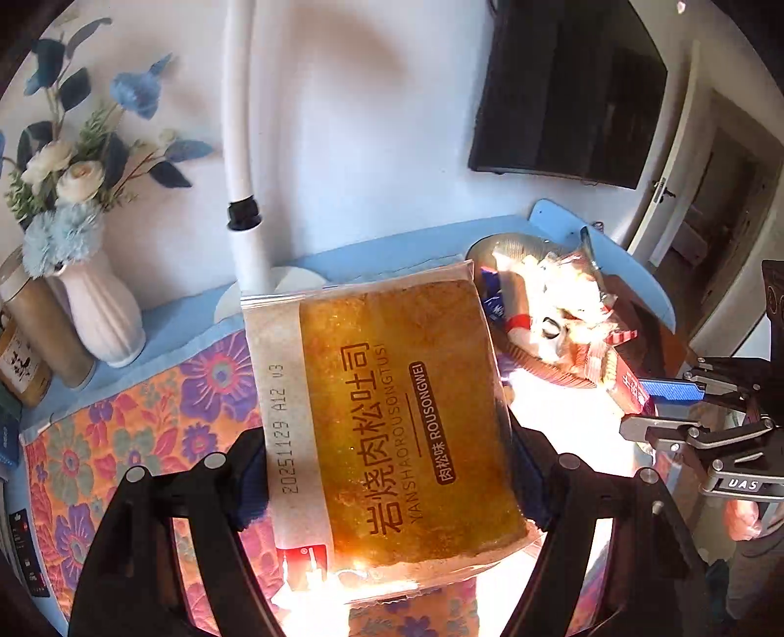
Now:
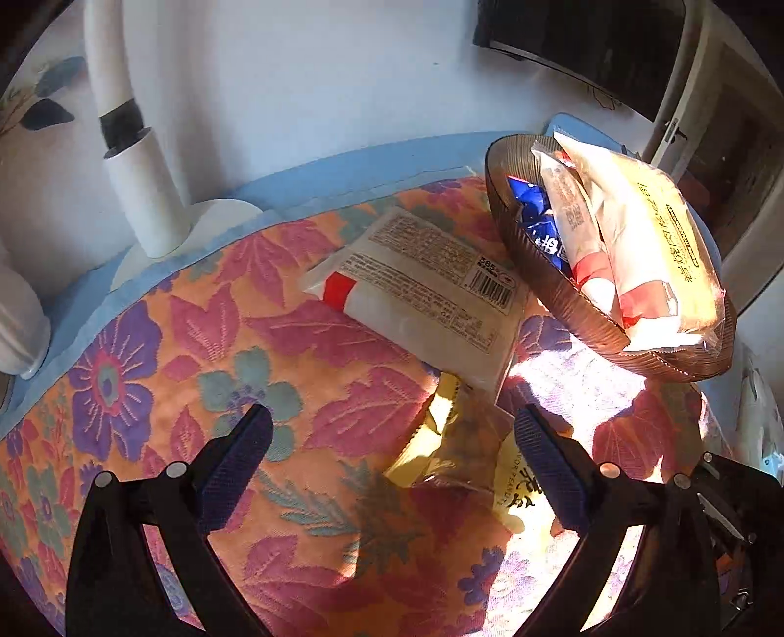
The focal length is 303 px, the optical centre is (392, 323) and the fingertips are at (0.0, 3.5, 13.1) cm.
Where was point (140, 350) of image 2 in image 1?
[252, 355]
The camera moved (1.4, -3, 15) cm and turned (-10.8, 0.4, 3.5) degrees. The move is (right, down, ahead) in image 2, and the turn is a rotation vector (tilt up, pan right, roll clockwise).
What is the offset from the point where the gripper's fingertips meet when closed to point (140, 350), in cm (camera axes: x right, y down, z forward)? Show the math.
Match in image 1: (252, 355)
Lens distortion: too large to triangulate
Depth by eye ~ 14.5 cm
Right of the camera ~ -16.2 cm
Down from the camera ~ 1.7 cm
From the fingertips = (right, down, depth) - fingertips = (-16.2, 1.7, 14.5) - (0.0, 3.5, 13.1) = (-16.2, -1.8, 1.4) cm
Would the fingertips close on that exact spot? no
